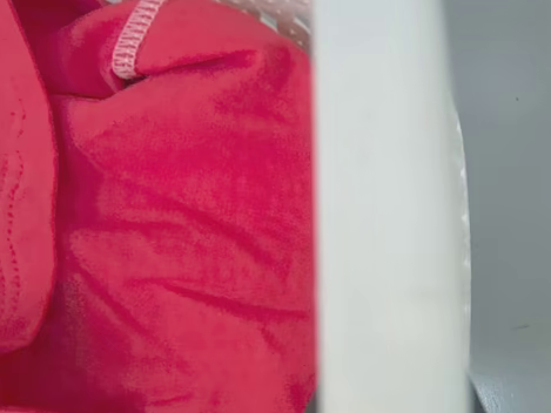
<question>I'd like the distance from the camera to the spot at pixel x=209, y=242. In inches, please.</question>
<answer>6.3 in</answer>
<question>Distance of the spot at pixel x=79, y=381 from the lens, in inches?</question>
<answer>6.6 in</answer>
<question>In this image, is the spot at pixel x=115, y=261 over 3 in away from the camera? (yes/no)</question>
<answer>yes</answer>
